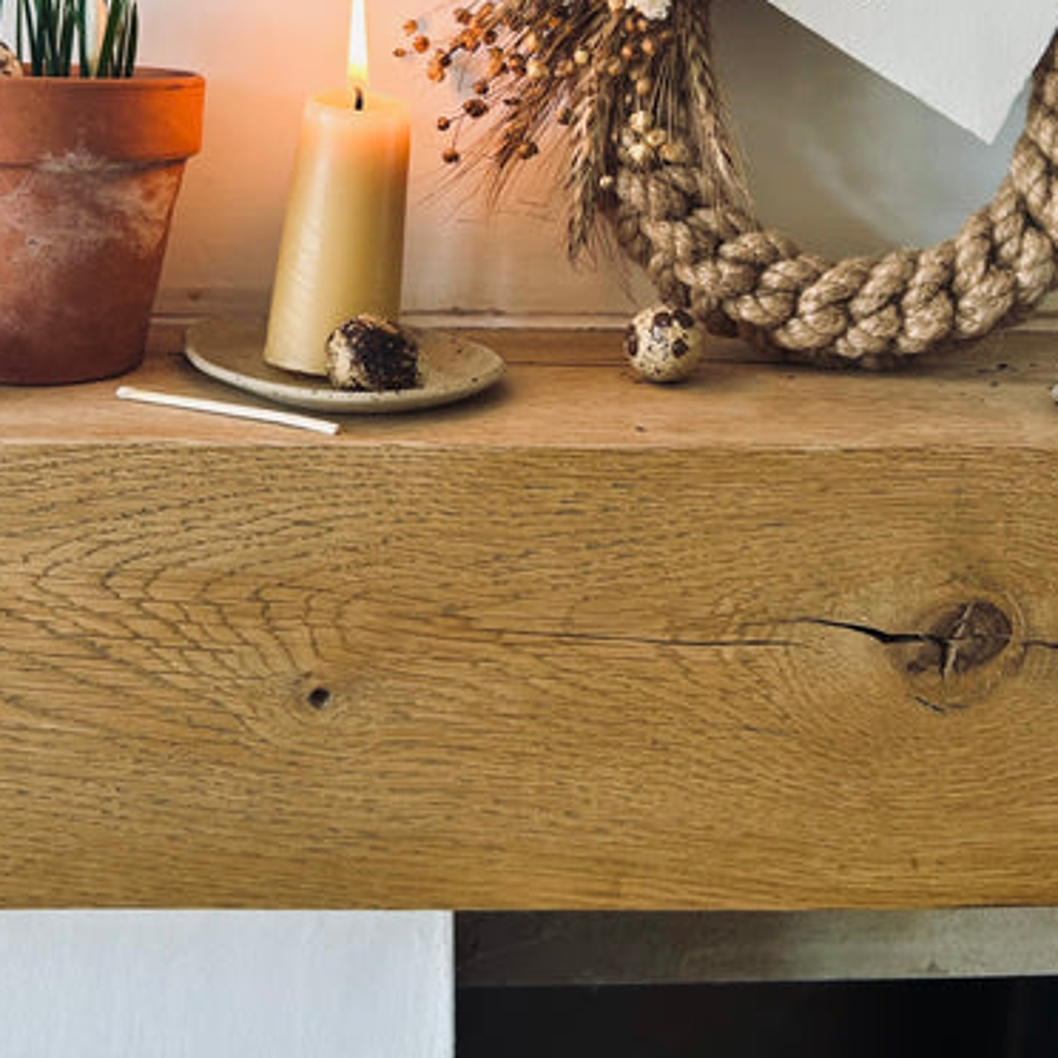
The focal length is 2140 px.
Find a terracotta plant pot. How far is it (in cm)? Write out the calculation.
Position in the image: (46, 211)
Endpoints: (41, 78), (52, 382)
Span in pixels = sqrt((52 - 41)**2 + (382 - 78)**2) = 304 px
Real span ~ 9.9 cm
Depth = focal length * real span / span in pixels = 2140 * 9.9 / 304 = 69.7 cm
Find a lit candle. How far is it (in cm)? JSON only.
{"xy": [342, 214], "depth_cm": 72.2}
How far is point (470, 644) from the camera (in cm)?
67.9
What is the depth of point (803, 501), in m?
0.67
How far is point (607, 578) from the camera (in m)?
0.67
